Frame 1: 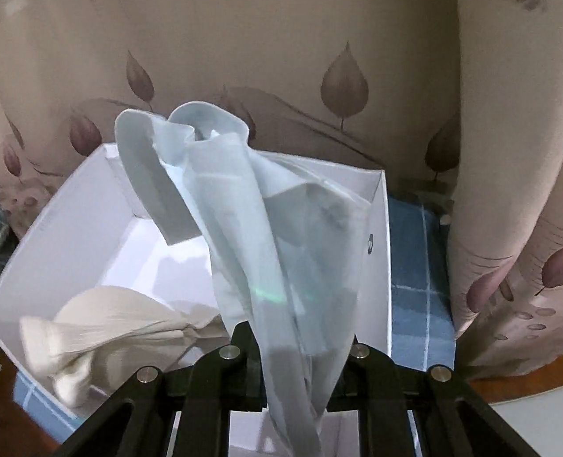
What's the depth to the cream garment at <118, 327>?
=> About 135 millimeters
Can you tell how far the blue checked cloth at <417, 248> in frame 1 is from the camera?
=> About 292 millimeters
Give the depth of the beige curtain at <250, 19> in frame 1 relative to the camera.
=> About 216 millimeters
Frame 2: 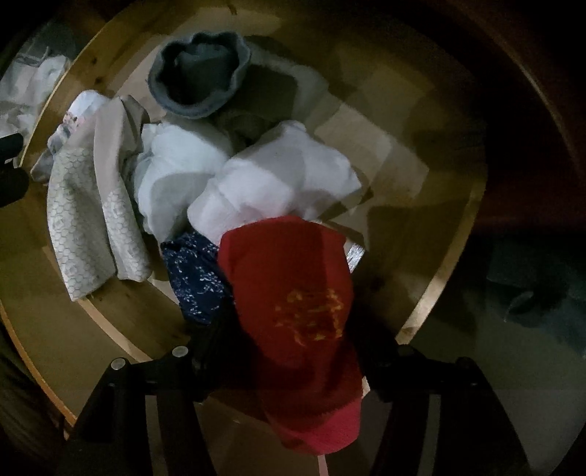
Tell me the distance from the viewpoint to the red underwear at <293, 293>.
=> About 89 millimeters
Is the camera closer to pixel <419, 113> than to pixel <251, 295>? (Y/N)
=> N
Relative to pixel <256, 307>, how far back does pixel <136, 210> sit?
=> About 43 millimeters
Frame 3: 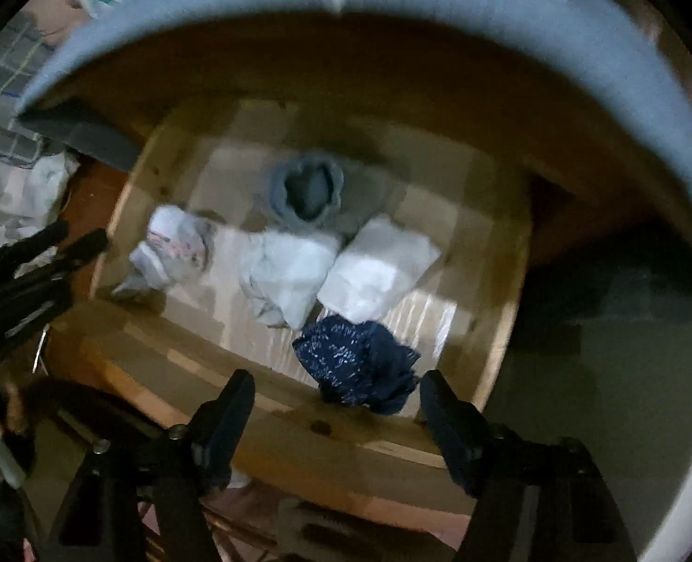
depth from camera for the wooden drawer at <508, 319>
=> About 175 millimeters
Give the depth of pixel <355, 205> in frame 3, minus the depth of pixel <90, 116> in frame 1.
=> -85 millimeters
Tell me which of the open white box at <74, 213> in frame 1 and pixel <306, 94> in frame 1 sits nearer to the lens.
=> The open white box at <74, 213> in frame 1
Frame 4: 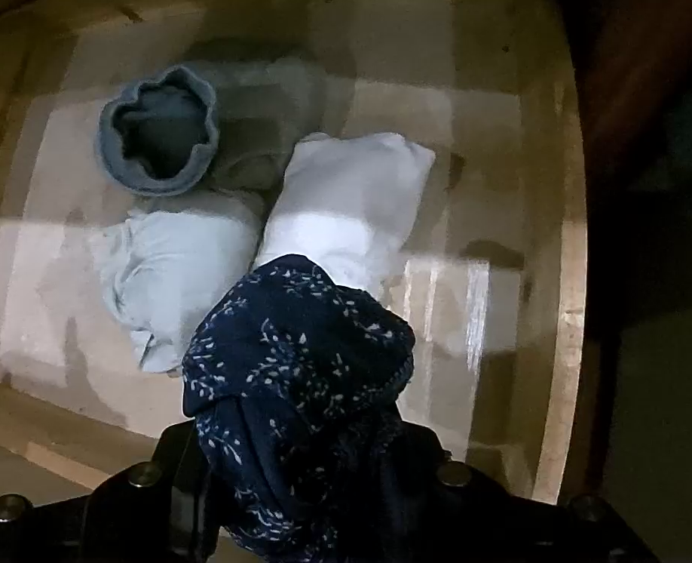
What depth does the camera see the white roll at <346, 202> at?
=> About 183 millimeters
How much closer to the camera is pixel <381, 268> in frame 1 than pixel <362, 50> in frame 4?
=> 84 millimeters
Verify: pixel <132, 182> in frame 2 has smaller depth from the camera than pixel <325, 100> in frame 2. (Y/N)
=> Y
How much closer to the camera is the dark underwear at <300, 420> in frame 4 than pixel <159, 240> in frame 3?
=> 143 millimeters
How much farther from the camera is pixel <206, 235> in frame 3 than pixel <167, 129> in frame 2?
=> 156 millimeters
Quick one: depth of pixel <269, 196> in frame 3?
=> About 188 millimeters
